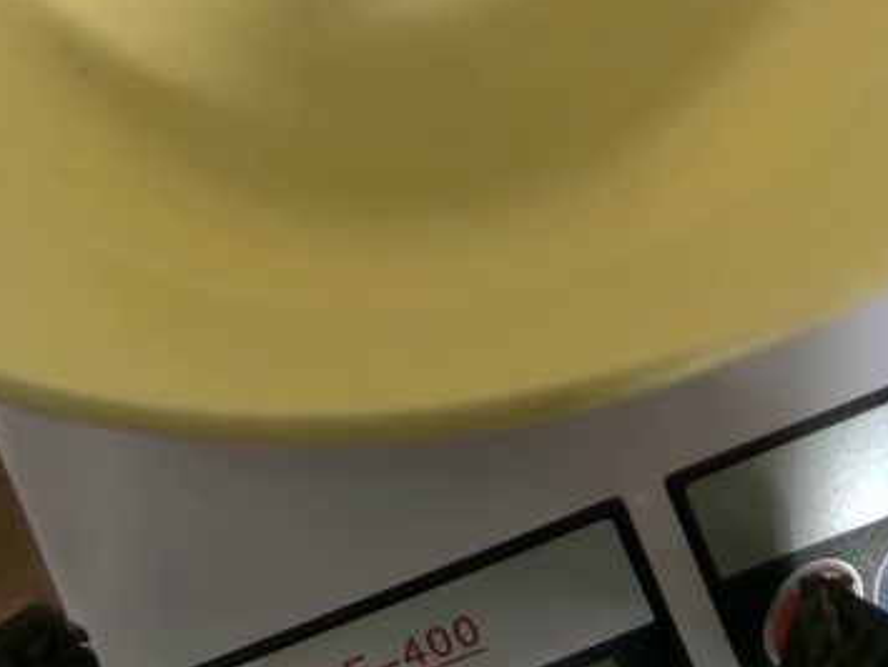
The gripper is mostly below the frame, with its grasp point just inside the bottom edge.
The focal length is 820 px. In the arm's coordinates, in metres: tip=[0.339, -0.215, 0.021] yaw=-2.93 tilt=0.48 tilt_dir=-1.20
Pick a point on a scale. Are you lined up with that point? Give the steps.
Scale: pixel (455, 623)
Where the gripper would land: (434, 631)
Error right in the picture: about 0.002 m
Error up in the picture: about 0.002 m
Picture right, in the arm's axes = (cos(yaw), sin(yaw)) = (cos(-2.93), sin(-2.93)) = (-0.978, -0.210)
Picture up, in the arm's axes = (-sin(yaw), cos(yaw)) = (0.210, -0.978)
Move = error right * picture right + error up * picture up = 0.002 * (-0.978, -0.210) + 0.002 * (0.210, -0.978) = (-0.002, -0.002) m
New position = tip + move = (0.339, -0.215) + (-0.002, -0.002) = (0.337, -0.217) m
Length of the move = sqrt((-0.002)^2 + (-0.002)^2) = 0.003 m
Lined up (within 0.02 m)? 0.003 < 0.02, so yes
